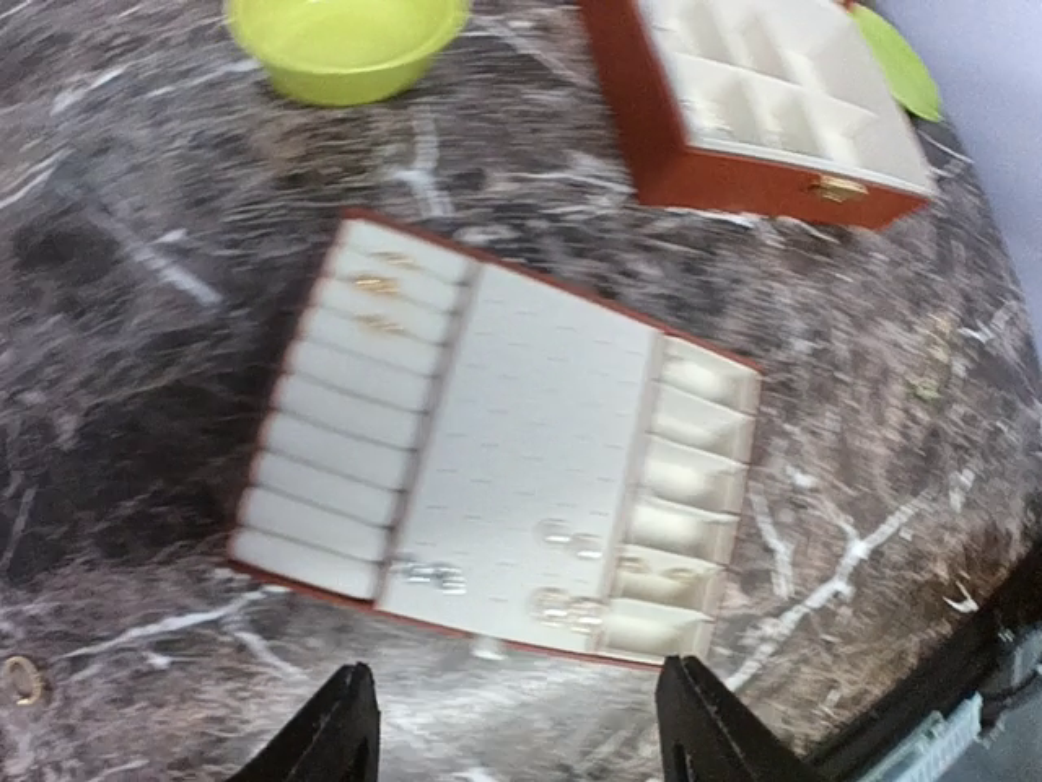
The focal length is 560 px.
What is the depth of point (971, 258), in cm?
40.0
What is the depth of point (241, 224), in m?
0.231
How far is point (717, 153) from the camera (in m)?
0.240
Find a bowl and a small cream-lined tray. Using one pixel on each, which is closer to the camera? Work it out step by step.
Bowl: at (328, 52), depth ~ 24.9 cm
Small cream-lined tray: at (497, 455), depth ~ 21.9 cm
Compare the depths: 21.9 < 24.9
Closer to the camera: small cream-lined tray
